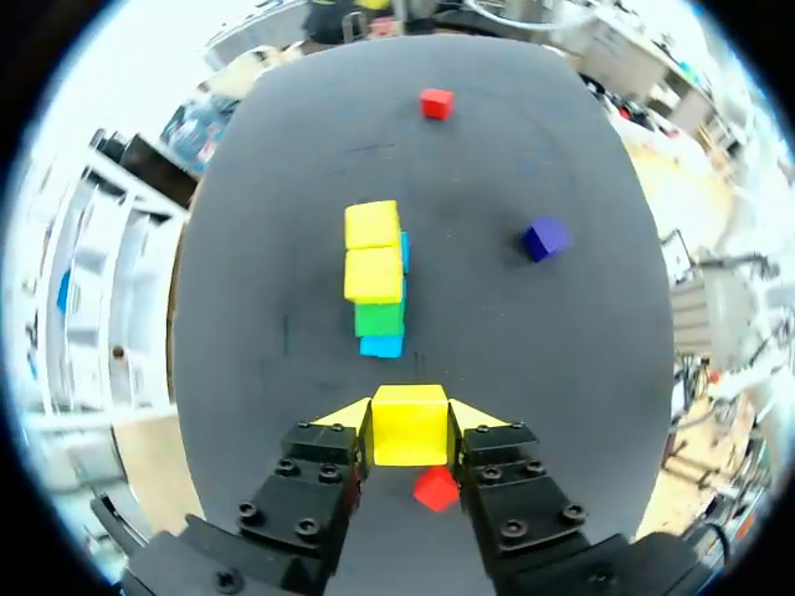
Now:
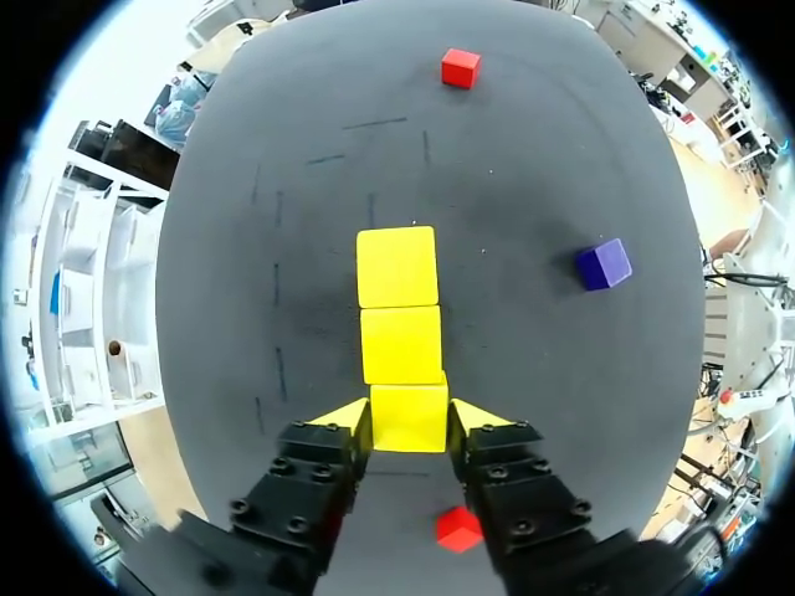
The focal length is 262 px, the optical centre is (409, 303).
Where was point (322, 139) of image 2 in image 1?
[330, 159]
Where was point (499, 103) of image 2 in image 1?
[466, 129]
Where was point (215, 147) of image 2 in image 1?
[242, 161]
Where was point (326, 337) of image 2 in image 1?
[326, 301]
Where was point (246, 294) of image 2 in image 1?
[265, 272]
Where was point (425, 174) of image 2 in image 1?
[406, 184]
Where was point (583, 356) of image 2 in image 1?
[537, 318]
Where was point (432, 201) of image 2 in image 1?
[410, 202]
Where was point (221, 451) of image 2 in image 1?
[223, 414]
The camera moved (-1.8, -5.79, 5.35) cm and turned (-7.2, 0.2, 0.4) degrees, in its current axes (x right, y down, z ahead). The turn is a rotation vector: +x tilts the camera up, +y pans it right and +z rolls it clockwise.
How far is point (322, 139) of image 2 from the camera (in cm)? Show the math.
Match in image 1: (330, 159)
Lens distortion: too large to triangulate
Depth by eye ≈ 19.9 cm
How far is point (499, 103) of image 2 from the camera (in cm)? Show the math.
Match in image 1: (466, 129)
Lens distortion: too large to triangulate
Depth by eye ≈ 18.4 cm
